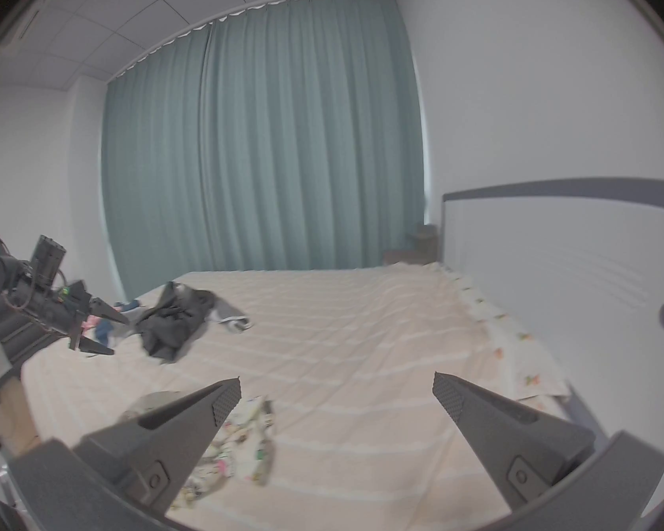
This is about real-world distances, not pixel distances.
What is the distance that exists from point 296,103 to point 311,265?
1.276 meters

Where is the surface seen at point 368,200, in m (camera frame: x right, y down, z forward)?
(0.280, -0.497, 1.528)

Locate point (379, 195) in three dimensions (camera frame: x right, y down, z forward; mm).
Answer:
(366, -539, 1521)

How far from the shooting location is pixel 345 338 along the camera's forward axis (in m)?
0.576

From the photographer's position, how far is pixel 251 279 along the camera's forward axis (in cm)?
125.5

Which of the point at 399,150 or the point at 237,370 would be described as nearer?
the point at 237,370

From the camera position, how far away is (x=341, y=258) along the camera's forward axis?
1.632m

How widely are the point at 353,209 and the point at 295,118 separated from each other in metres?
0.830

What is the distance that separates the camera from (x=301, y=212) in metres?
1.519

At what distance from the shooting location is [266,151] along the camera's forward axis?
1.414 meters

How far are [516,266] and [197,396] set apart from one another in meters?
0.755

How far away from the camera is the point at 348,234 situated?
62.12 inches

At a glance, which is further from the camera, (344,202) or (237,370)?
(344,202)

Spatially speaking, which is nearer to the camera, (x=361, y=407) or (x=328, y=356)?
(x=361, y=407)

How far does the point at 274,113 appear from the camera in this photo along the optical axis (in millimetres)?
1348

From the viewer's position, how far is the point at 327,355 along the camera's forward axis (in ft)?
1.692

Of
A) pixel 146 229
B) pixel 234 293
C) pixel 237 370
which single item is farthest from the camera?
pixel 146 229

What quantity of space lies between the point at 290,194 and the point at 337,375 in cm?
138.0

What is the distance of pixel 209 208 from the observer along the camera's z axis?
1.527 m

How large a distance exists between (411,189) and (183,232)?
78.45 inches

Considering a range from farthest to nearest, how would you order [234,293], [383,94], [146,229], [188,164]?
1. [146,229]
2. [188,164]
3. [383,94]
4. [234,293]

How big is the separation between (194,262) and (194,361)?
150.4 cm

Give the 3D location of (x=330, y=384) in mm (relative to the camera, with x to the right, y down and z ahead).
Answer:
(-4, 264, 413)
